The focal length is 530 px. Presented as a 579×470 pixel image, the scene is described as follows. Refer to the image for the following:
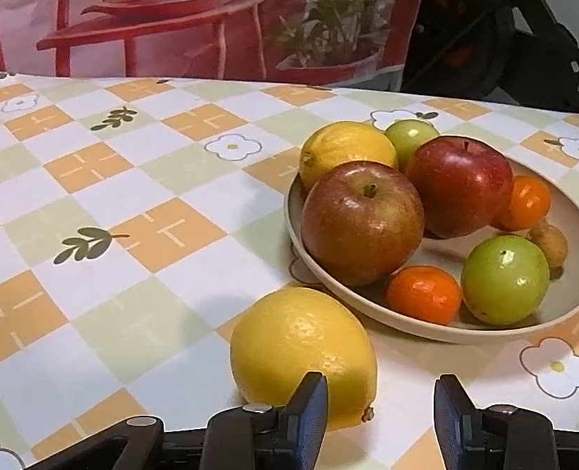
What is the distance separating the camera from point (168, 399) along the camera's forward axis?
0.229m

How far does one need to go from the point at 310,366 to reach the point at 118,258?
0.526ft

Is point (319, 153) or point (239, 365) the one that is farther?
point (319, 153)

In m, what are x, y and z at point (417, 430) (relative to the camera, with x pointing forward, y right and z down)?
(0.219, 0.056, 0.087)

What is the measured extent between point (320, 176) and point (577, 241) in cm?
17.1

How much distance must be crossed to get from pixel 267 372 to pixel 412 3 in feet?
4.253

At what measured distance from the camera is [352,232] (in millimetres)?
250

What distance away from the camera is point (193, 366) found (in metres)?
0.244

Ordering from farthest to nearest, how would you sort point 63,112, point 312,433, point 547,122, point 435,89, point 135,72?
point 435,89, point 135,72, point 547,122, point 63,112, point 312,433

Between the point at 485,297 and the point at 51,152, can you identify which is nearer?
the point at 485,297

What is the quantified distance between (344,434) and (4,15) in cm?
76.5

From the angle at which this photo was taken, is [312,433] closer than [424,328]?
Yes

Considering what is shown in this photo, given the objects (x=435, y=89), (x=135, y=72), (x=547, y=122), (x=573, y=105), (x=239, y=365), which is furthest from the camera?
(x=435, y=89)

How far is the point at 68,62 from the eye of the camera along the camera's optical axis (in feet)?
2.607

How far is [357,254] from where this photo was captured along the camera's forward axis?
0.827ft

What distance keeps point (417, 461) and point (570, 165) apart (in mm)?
333

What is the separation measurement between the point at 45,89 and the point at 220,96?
0.196 meters

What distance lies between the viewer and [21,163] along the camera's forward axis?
0.382 m

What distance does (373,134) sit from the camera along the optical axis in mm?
314

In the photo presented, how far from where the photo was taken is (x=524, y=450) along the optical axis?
0.080 meters

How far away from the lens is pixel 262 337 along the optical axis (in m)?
0.198

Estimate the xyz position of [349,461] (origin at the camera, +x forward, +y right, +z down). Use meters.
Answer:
(0.207, 0.023, 0.095)

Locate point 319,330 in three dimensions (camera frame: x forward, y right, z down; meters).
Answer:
(0.199, 0.011, 0.036)
